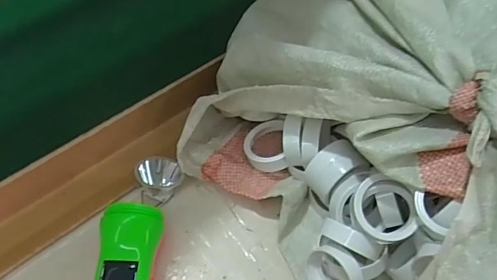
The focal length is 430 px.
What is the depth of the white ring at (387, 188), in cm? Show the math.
Edges: (382, 173), (382, 241)
Physical span ≈ 5.3 cm
Span in pixels = 241 - 173 = 68 px
Depth = focal length × physical span / span in pixels = 430 × 5.3 / 68 = 33.5 cm
